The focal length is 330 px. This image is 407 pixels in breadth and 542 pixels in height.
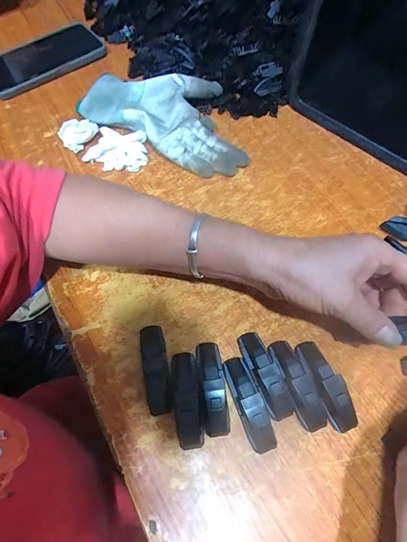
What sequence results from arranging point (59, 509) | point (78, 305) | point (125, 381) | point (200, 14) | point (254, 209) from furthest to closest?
point (200, 14) → point (254, 209) → point (78, 305) → point (125, 381) → point (59, 509)

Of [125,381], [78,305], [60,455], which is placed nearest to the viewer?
[60,455]

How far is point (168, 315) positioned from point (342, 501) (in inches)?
8.01

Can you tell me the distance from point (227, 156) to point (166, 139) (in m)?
0.073

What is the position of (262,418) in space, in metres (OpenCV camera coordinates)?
(0.046, 0.116, 0.256)

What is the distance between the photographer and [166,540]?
0.780 ft

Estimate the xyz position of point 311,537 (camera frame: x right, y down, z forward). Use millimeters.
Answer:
(79, 196, 238)

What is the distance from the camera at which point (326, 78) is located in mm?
427

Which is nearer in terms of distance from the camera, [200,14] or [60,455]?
[60,455]

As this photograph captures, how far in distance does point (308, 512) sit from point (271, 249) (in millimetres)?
200

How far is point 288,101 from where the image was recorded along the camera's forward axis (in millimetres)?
435

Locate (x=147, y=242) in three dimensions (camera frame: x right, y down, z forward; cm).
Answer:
(-4.5, -2.3, 26.1)

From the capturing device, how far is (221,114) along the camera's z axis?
42.6 centimetres

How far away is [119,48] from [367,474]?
0.587 meters

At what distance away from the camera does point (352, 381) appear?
289 mm

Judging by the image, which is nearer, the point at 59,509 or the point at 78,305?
the point at 59,509

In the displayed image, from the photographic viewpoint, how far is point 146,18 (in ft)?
1.526

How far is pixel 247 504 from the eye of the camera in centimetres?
24.9

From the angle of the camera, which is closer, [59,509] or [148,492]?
[59,509]

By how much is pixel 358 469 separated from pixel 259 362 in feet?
0.369

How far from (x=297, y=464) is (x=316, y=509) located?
31 mm

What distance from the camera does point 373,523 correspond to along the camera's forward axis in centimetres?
24.3

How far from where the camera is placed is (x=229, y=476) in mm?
257
